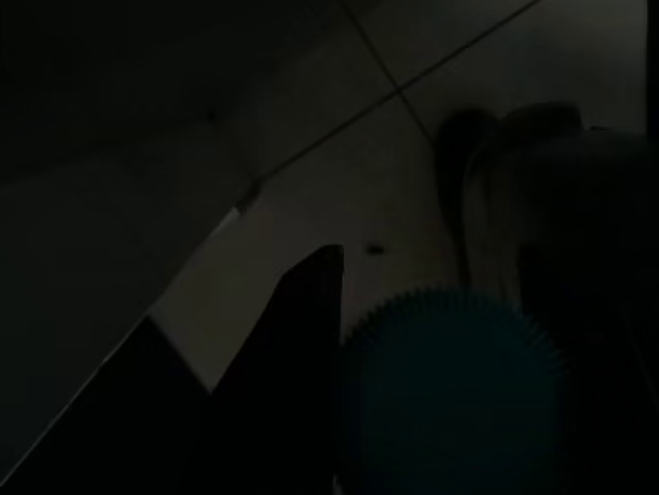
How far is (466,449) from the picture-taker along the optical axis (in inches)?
3.06

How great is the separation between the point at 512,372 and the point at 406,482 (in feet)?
0.055

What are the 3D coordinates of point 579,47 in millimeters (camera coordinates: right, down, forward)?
(222, -178, 587)

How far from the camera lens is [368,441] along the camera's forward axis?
80 millimetres

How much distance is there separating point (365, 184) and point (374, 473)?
56.0cm

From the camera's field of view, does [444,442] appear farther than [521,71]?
No

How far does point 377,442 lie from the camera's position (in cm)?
8.0

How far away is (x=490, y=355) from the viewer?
80 millimetres

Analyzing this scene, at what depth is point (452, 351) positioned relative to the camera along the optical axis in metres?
0.080

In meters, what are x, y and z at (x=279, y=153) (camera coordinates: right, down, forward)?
(-0.044, -0.085, 0.627)

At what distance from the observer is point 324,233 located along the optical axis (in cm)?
64.7

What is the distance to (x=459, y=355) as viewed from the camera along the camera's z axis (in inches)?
3.16

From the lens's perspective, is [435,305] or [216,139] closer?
[435,305]

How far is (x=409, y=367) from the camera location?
0.265 ft

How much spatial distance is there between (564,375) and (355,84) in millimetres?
551

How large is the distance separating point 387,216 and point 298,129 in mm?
114

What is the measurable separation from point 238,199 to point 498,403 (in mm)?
497

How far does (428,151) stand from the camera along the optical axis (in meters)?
0.621

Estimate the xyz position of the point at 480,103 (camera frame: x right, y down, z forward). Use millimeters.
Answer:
(135, -129, 607)

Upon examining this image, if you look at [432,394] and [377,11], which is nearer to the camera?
[432,394]

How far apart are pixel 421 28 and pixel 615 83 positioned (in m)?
0.182
